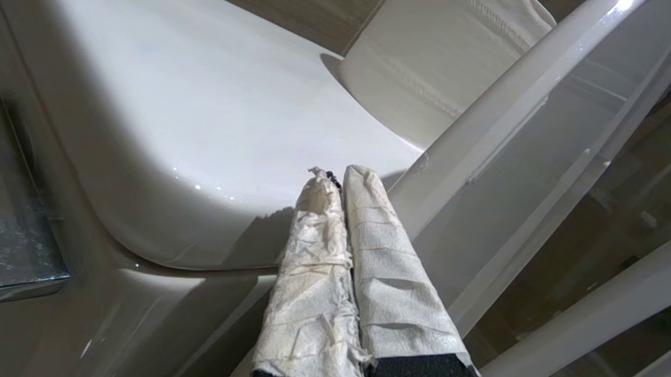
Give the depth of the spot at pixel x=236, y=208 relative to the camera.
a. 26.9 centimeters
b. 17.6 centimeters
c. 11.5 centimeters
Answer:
c
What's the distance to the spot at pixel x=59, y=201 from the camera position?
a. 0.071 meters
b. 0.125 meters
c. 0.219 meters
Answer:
b
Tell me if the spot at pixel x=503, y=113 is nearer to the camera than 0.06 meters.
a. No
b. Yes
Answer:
a
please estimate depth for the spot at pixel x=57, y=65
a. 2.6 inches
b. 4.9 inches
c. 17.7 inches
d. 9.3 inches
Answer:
b
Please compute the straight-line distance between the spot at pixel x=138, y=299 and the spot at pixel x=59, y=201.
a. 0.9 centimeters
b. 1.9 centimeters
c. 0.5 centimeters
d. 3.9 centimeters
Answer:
d
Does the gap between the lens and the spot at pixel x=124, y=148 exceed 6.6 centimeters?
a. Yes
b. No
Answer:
a
